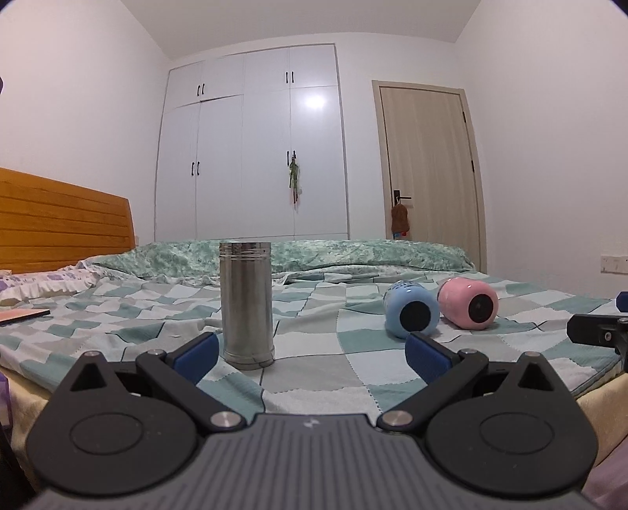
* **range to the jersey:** jersey not visible
* **bed (x, y):** (314,376)
* **upright steel cup position in the image:** (247,304)
